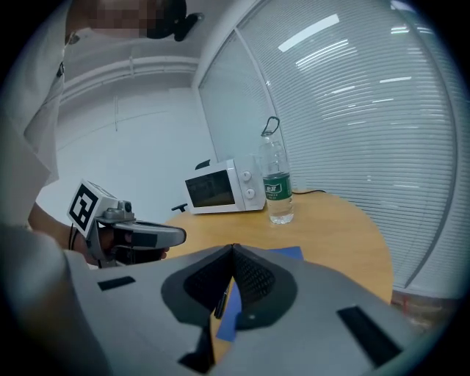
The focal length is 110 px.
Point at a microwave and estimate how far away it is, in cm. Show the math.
Pixel: (228, 186)
Endpoints: (220, 162), (227, 211)
Size in pixels = sqrt((227 - 220)^2 + (211 - 162)^2) = 49 px
Physical size ≈ 23.7 cm
Distance = focal length * physical size / size in pixels = 110 * 23.7 / 49 = 53.2 cm
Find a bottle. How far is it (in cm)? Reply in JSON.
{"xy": [273, 158], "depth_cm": 31.1}
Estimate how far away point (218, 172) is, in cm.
49.6
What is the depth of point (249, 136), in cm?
99.0
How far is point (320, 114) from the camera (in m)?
0.46
